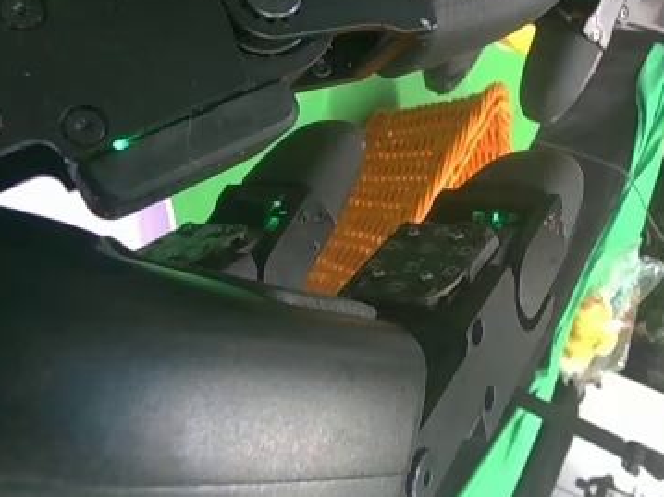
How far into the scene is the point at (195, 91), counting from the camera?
0.082 m
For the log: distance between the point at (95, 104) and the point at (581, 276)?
1.133 m
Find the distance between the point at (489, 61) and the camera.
0.663 m
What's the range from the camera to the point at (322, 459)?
0.071 m
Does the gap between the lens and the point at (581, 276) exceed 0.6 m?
yes
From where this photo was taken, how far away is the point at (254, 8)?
0.082 m
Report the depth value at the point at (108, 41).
0.077 m
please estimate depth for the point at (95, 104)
0.077 m
